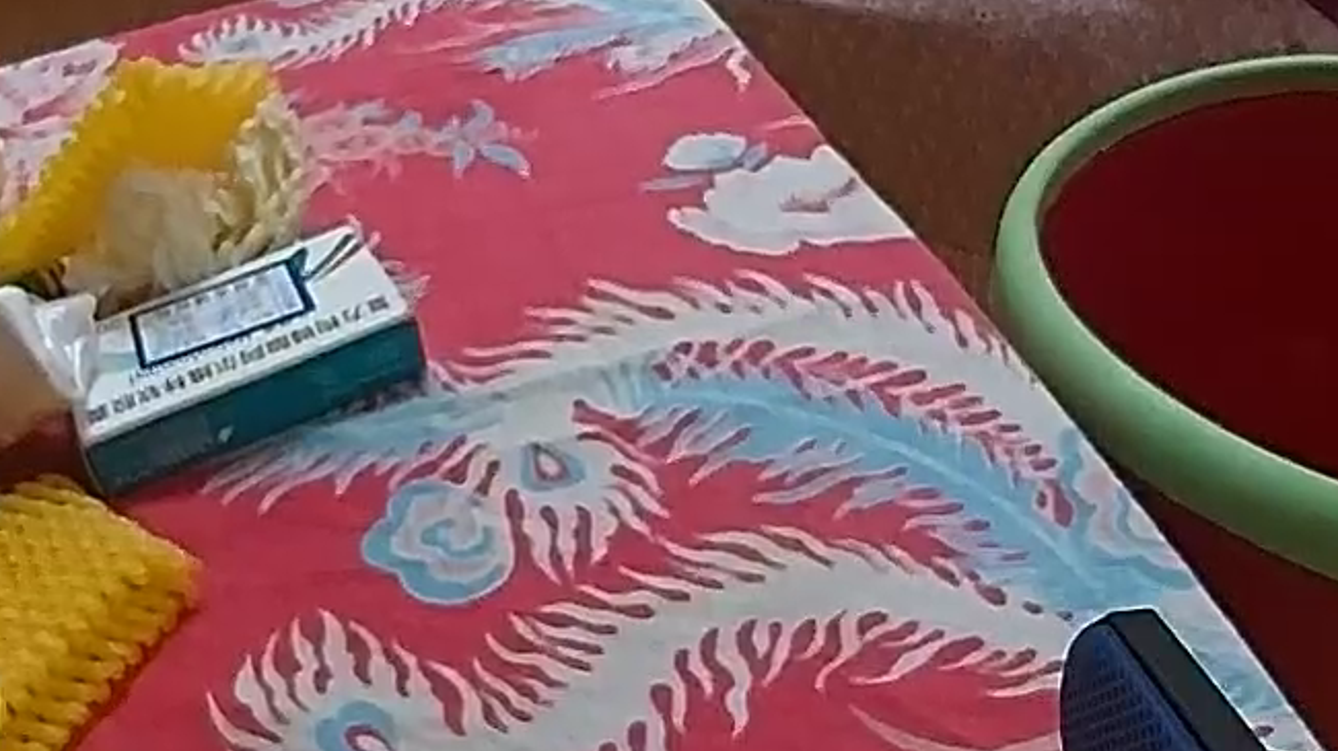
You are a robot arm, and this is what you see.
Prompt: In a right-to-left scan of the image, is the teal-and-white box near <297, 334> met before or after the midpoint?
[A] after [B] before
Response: [A]

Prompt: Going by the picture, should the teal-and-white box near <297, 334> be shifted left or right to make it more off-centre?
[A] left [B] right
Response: [A]

